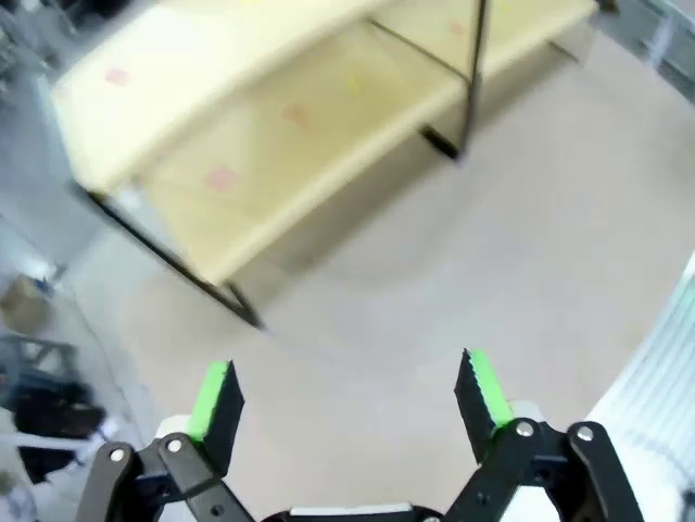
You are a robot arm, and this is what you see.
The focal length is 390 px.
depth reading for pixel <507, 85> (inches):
25.2
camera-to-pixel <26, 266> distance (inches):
67.5
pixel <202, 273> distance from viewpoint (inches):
15.7
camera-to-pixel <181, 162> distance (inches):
18.0
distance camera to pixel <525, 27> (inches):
18.9
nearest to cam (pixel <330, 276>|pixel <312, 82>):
pixel <312, 82>
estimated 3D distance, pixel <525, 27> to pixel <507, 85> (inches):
6.5
